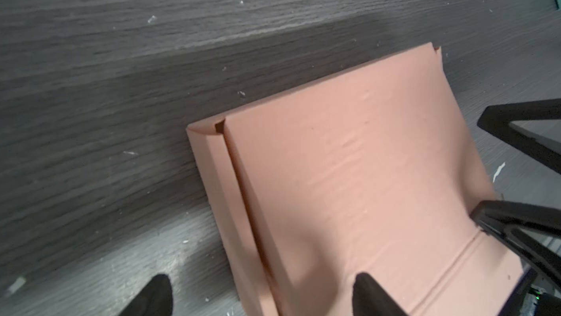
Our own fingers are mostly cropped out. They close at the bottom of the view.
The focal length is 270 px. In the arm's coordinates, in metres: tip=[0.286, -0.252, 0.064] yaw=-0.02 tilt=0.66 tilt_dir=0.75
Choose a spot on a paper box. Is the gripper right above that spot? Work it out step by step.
Paper box: at (346, 178)
Going straight down, the gripper lands at: (237, 272)
Gap right in the picture: about 0.042 m
Gap up in the picture: about 0.035 m
Picture right, in the arm's axes = (cos(yaw), sin(yaw)) = (cos(-0.02), sin(-0.02)) = (1.000, -0.020)
Picture up, in the arm's axes = (-sin(yaw), cos(yaw)) = (0.020, 1.000)
Move = gap right * picture right + gap up * picture up = 0.042 * (1.000, -0.020) + 0.035 * (0.020, 1.000) = (0.043, 0.034) m
Target = tip + move = (0.286, -0.252) + (0.043, 0.034) = (0.329, -0.218) m
Distance to move = sqrt(0.043^2 + 0.034^2) = 0.055 m
Lined up (within 0.02 m)? 0.055 >= 0.02, so no
